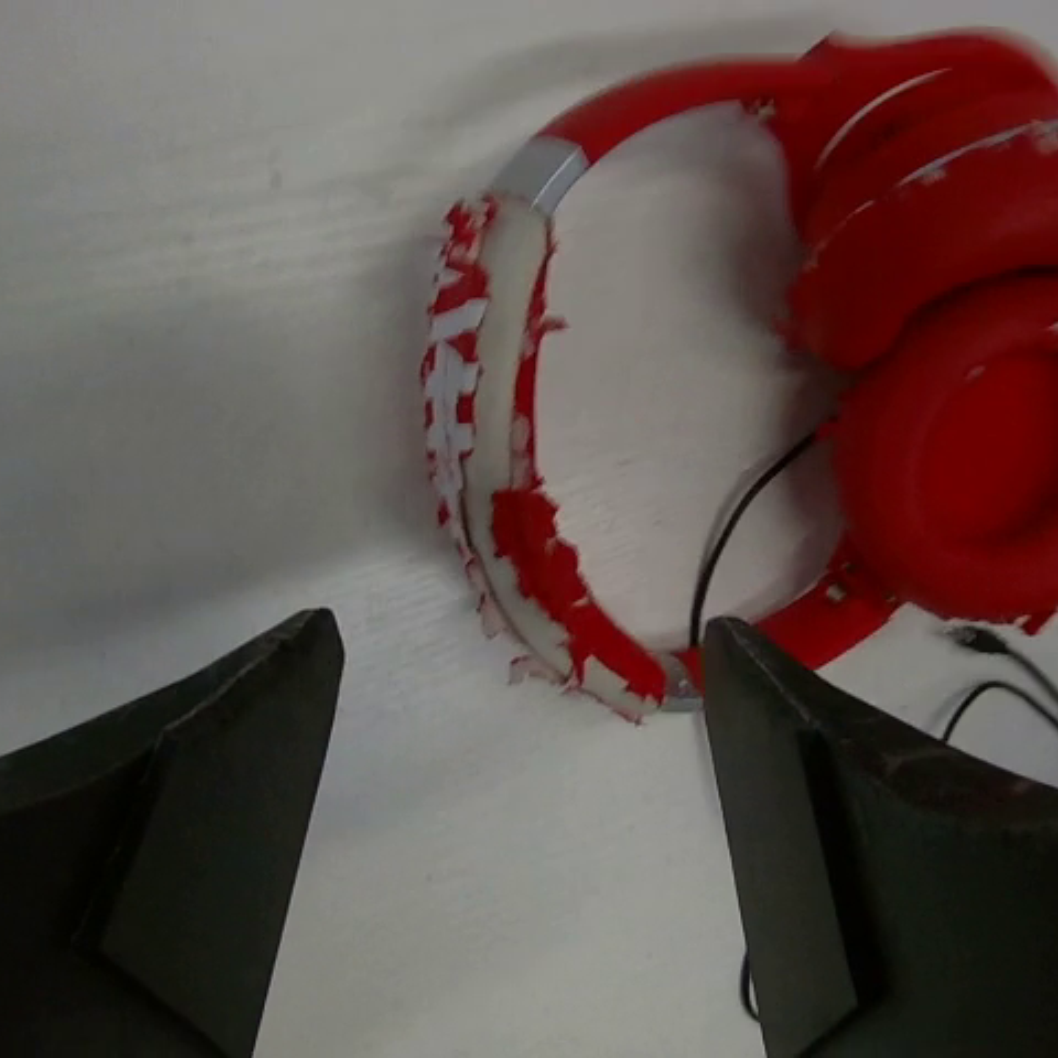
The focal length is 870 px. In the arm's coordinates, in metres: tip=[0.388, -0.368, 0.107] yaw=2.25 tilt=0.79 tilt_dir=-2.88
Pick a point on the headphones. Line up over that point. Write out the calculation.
Headphones: pixel (1008, 430)
Where the gripper would land: (405, 546)
Offset right in the image ≈ 0.149 m
Offset up in the image ≈ 0.030 m
Image right, in the arm's axes = (cos(yaw), sin(yaw)) = (cos(2.25), sin(2.25)) = (-0.628, 0.778)
Image up, in the arm's axes = (-sin(yaw), cos(yaw)) = (-0.778, -0.628)
Move = offset right · image right + offset up · image up = 0.149 · (-0.628, 0.778) + 0.030 · (-0.778, -0.628) = (-0.117, 0.097) m
Target = tip + move = (0.388, -0.368) + (-0.117, 0.097) = (0.271, -0.271) m
Length of the move = √((-0.117)² + 0.097²) = 0.152 m
Lined up already (within 0.02 m)? 0.152 ≥ 0.02, so no
